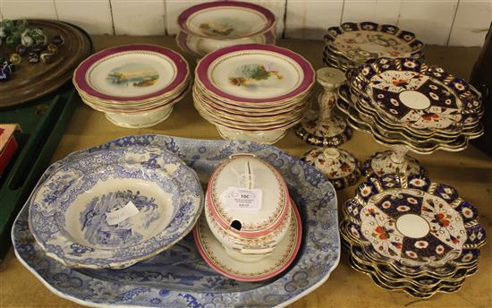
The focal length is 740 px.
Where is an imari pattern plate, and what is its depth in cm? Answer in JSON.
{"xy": [411, 234], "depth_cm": 108.0}
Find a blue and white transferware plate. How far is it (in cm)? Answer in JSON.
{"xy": [109, 197], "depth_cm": 115.4}
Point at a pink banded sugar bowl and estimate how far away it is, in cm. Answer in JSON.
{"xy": [248, 207], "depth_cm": 102.7}
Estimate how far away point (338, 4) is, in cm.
153.0
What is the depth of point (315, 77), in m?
1.27
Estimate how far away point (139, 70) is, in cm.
135.6
